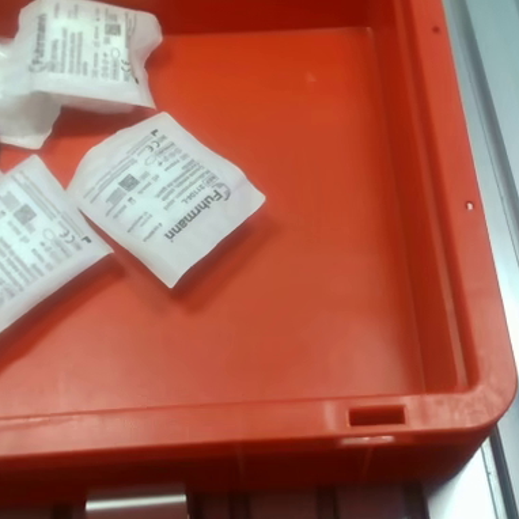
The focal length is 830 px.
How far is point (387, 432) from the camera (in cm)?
31.4
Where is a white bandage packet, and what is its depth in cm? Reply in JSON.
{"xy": [160, 192], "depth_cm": 41.6}
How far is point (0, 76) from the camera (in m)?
0.450
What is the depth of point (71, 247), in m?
0.406
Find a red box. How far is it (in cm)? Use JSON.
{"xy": [333, 348], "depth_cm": 41.0}
